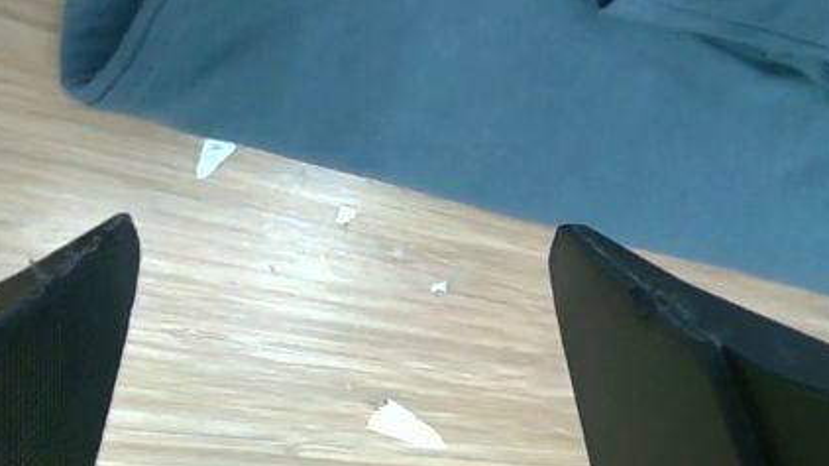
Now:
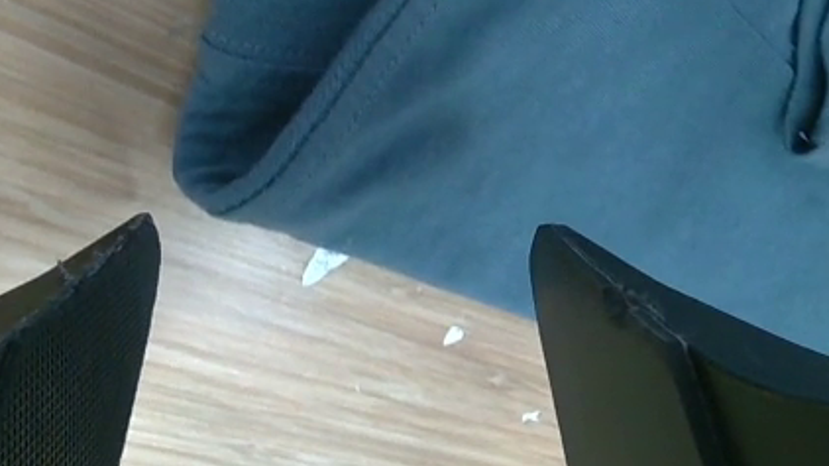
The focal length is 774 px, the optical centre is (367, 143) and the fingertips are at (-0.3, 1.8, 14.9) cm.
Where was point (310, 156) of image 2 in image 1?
[159, 48]
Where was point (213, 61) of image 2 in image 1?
out of view
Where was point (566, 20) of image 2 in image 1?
out of view
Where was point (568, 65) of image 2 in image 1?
out of view
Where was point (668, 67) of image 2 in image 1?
out of view
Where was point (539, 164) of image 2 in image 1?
[370, 43]
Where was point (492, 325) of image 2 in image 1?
[376, 202]
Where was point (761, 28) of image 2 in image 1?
out of view
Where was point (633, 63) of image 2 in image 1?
out of view
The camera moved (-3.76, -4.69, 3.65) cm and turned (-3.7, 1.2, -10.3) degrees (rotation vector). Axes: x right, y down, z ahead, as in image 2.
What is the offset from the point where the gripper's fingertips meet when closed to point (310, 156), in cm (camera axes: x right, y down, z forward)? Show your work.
In image 1: (159, 48)
Lens distortion: small
Corrected for the turn = (159, 48) rotated by (3.7, -1.2, 10.3) degrees = (164, -42)
Disparity in y = -42 - 156 = -198 px
Pixels from centre = -42 - 143 = -185 px
Depth = (focal length · move down - pixels from centre · move ahead) / disparity = (774 · (-4.69) - (-185) · 3.65) / (-198) = (-3630.06 - (-675.25)) / (-198) = -2954.81 / (-198) = 14.9 cm
Right of the camera = (x - centre x) · depth / focal length = (310 - 367) · 14.9 / 774 = -1.1 cm
Down from the camera = (y - centre y) · depth / focal length = (156 - 143) · 14.9 / 774 = 0.3 cm
Offset = (right, down, depth) - fingertips = (-1.1, 0.3, 14.9) - (-0.3, 1.8, 14.9) = (-0.8, -1.5, 0.0) cm
Between the fingers? maybe
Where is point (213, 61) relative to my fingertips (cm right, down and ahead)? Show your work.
In image 1: out of view, so can't triangulate
Depth by eye ≈ 14.6 cm
Right of the camera = (x - centre x) · depth / focal length = (213 - 367) · 14.6 / 774 = -2.9 cm
Down from the camera = (y - centre y) · depth / focal length = (61 - 143) · 14.6 / 774 = -1.5 cm
Offset = (right, down, depth) - fingertips = (-2.9, -1.5, 14.6) - (-0.3, 1.8, 14.9) = (-2.6, -3.3, -0.3) cm
Between the fingers? no
